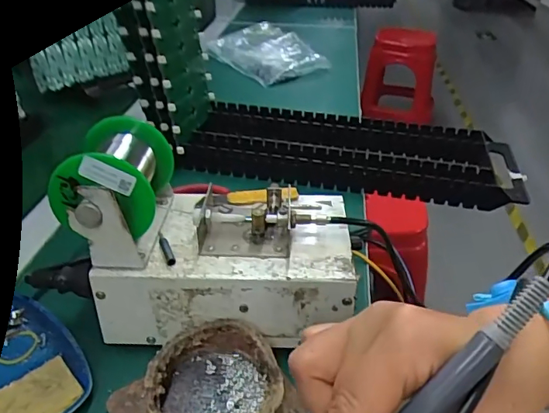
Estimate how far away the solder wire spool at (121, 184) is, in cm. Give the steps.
Edge pixels: (115, 116), (67, 225)
True size ≈ 8.7 cm
Size in the image = √((115 - 67)² + (225 - 116)²) = 119 px
Focal length ≈ 490 px
Distance = focal length × true size / size in the image = 490 × 8.7 / 119 = 35.8 cm
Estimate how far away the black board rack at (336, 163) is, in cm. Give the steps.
Edge pixels: (191, 136), (525, 183)
True size ≈ 40.7 cm
Size in the image = √((525 - 191)² + (183 - 136)²) = 337 px
Distance = focal length × true size / size in the image = 490 × 40.7 / 337 = 59.2 cm
